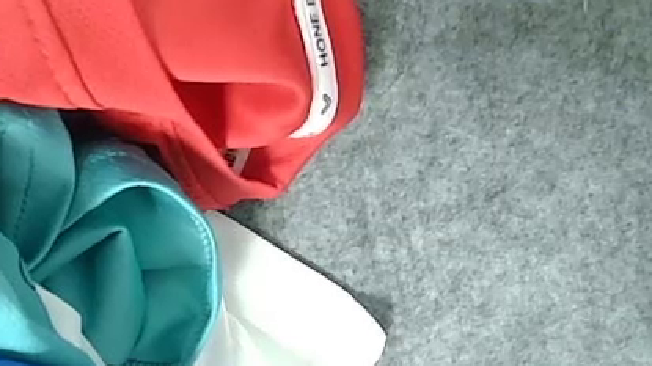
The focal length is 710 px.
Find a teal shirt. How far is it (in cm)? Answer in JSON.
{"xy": [51, 233], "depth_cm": 17.6}
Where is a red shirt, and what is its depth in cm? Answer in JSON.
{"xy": [190, 18], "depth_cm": 15.5}
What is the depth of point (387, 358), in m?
0.243
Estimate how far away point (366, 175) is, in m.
0.229
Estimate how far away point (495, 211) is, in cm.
22.7
